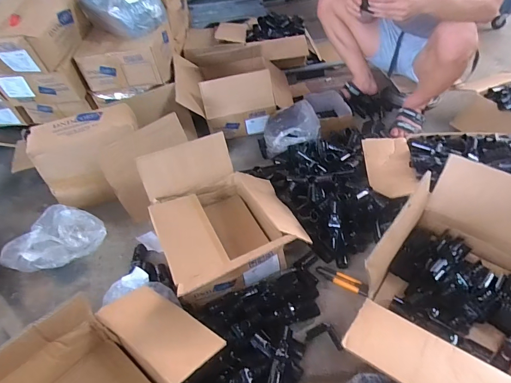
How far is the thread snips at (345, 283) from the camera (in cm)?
91.4
